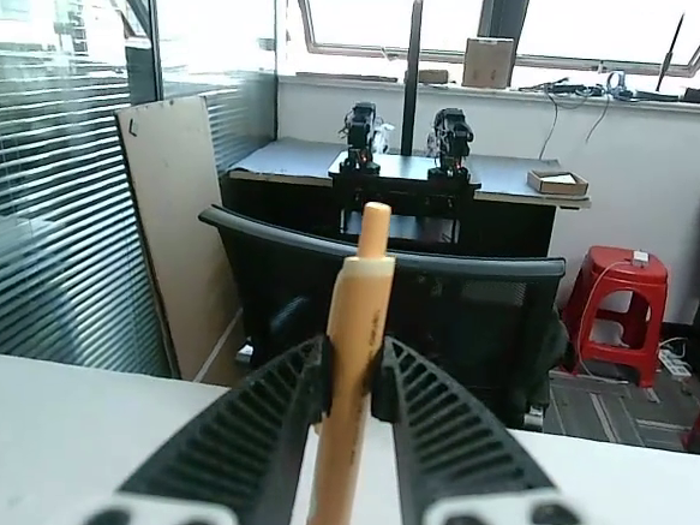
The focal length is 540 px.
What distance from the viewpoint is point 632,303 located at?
6.500 ft

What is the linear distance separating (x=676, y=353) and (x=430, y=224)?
1456 mm

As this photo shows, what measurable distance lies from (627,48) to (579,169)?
1.432ft

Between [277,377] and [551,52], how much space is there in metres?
2.058

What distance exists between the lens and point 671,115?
6.023ft

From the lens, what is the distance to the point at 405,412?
105 millimetres

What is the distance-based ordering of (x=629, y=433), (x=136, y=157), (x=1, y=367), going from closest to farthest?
1. (x=1, y=367)
2. (x=136, y=157)
3. (x=629, y=433)

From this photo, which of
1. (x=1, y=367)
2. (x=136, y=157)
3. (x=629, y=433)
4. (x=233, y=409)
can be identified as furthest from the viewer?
(x=629, y=433)

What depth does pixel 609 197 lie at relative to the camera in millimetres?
1964

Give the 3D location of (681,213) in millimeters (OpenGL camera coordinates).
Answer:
(1223, 182, -1956)

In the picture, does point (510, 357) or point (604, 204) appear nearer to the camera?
point (510, 357)

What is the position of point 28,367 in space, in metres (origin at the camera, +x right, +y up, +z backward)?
(-0.399, -0.130, -0.692)

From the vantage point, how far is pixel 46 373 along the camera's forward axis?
68.0cm

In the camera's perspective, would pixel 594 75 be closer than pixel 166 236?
No

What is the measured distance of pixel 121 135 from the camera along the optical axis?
1.051 meters

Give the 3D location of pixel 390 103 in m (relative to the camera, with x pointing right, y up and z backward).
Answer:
(0.143, 0.554, -1.892)

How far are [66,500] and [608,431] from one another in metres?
1.659

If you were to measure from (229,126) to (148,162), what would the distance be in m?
0.477

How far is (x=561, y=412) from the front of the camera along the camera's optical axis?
1790 mm

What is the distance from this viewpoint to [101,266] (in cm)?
118.9

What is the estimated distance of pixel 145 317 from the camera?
1370 mm

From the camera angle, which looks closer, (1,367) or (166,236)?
(1,367)

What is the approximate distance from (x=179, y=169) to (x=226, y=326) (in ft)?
1.560
